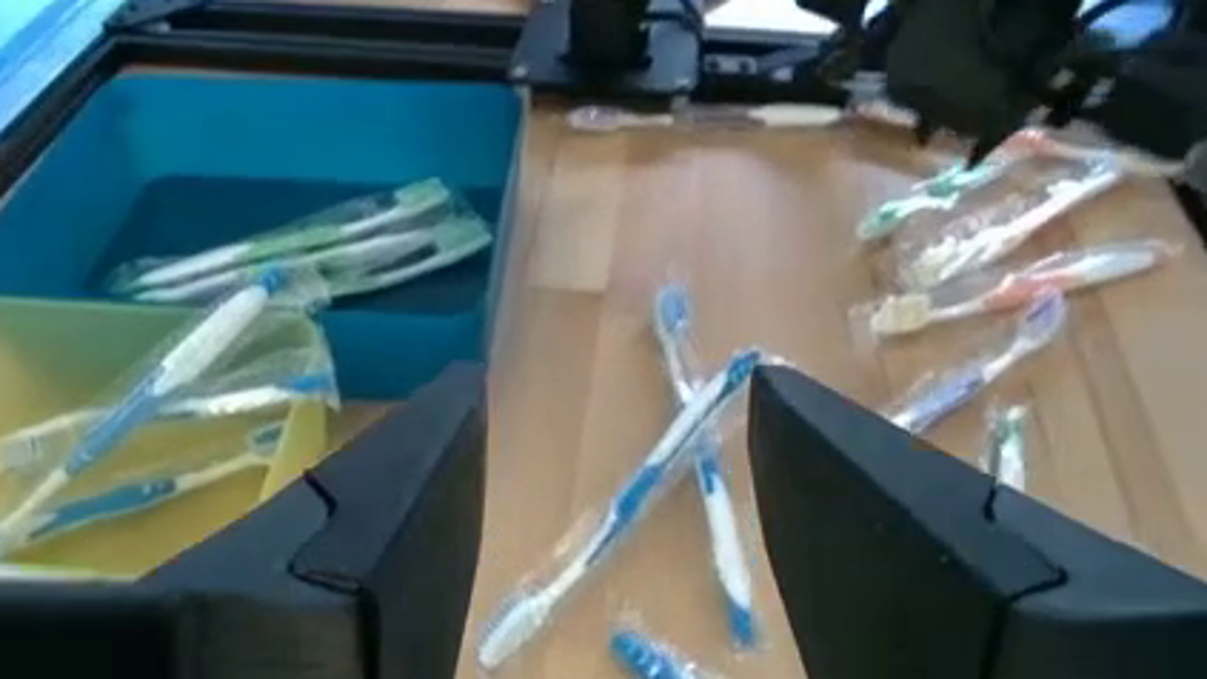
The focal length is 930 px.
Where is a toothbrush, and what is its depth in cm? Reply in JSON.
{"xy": [526, 614], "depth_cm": 35.7}
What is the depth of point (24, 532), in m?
0.377
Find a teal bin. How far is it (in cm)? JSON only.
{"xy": [195, 158], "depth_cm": 57.8}
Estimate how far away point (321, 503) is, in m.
0.070
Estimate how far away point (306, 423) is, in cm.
37.2
